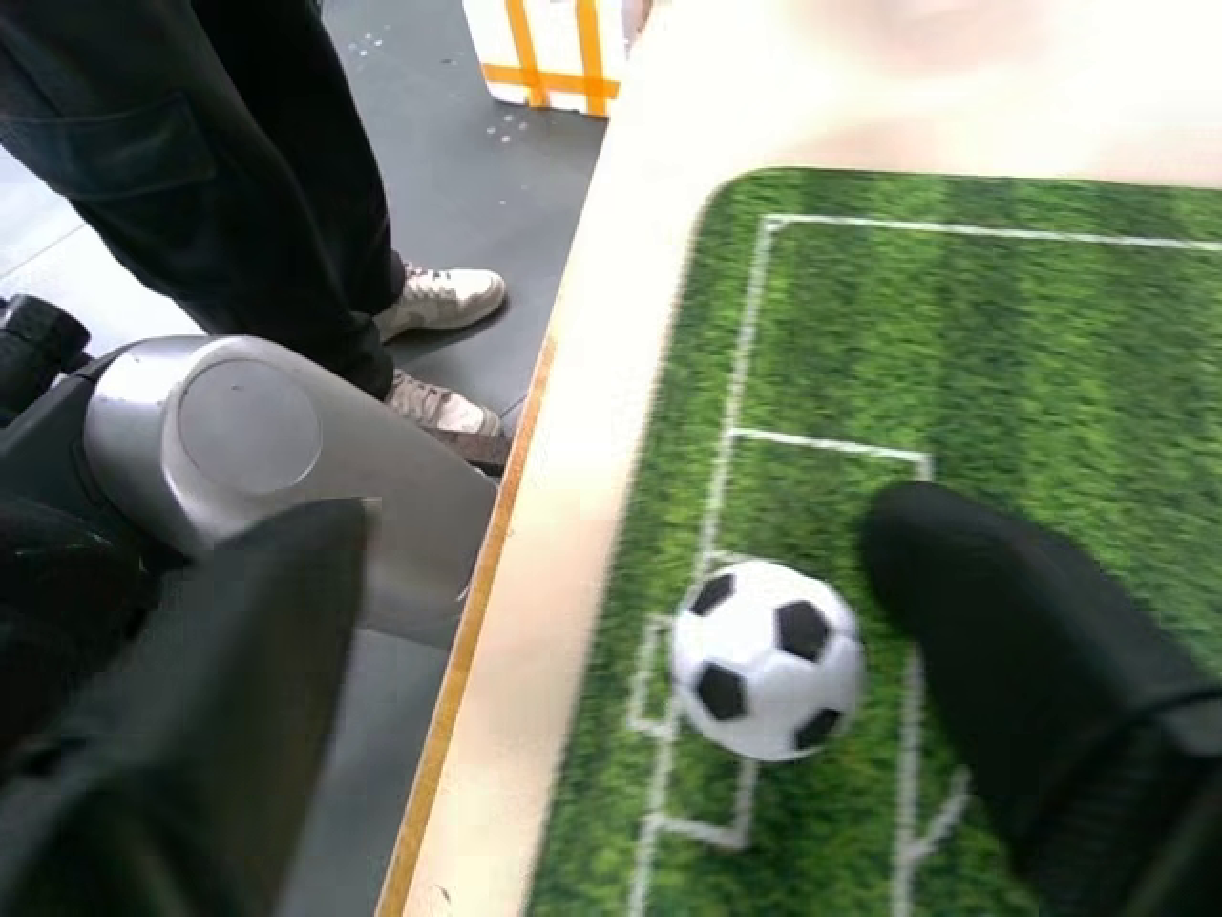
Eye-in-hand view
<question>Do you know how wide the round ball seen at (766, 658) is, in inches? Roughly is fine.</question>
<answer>To grasp the round ball seen at (766, 658), the gripper must open about 1 in.</answer>
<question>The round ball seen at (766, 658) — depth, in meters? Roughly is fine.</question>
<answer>In camera coordinates, the round ball seen at (766, 658) has a depth of 0.09 m.</answer>
